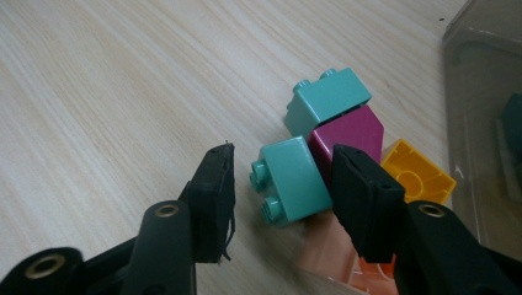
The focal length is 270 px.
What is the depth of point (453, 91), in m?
0.169
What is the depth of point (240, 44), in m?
0.168
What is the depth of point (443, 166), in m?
0.149
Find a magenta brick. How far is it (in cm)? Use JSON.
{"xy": [351, 132], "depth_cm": 11.6}
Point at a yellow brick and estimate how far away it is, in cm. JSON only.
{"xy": [415, 176], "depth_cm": 12.2}
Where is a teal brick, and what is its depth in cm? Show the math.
Pixel: (296, 178)
Edge pixels: (272, 144), (301, 217)
Size in pixels = sqrt((301 - 272)^2 + (217 - 144)^2) = 79 px
Physical size ≈ 3.1 cm
Depth = focal length * physical size / size in pixels = 270 * 3.1 / 79 = 10.6 cm
